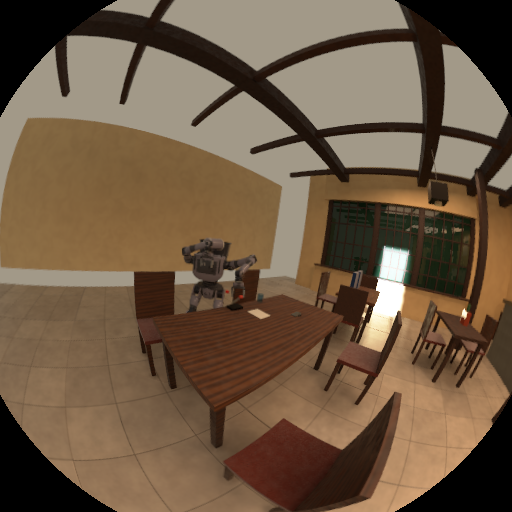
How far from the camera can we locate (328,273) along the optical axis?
3.47 meters

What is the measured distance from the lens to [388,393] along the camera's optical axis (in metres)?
1.12

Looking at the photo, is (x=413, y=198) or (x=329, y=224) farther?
(x=329, y=224)

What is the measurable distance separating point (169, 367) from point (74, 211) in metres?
4.79

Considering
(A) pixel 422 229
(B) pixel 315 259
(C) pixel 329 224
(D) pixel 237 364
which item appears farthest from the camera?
(B) pixel 315 259

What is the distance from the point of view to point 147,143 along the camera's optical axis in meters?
3.72

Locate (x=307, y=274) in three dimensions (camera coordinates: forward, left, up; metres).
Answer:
(5.837, -1.771, -0.636)

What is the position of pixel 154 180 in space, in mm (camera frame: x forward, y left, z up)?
(4216, 2973, 2212)

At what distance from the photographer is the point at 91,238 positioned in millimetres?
3208

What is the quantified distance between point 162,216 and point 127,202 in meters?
1.19

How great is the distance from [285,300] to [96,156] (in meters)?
5.68

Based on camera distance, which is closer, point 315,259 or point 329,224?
point 329,224

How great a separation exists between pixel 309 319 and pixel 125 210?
5.06 meters

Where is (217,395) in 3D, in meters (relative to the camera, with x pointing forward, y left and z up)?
(0.569, 0.164, -0.594)

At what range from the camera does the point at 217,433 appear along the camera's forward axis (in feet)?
2.06

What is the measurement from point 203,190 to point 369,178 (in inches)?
210.90

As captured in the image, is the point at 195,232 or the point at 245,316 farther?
the point at 195,232

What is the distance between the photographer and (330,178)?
5100mm

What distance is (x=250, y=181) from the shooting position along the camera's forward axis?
6.81 metres

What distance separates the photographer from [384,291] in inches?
153.58

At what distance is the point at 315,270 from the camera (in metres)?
5.50

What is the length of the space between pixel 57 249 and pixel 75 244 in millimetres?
622

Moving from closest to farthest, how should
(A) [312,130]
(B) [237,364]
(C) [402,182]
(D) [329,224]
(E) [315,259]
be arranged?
(B) [237,364], (A) [312,130], (C) [402,182], (D) [329,224], (E) [315,259]
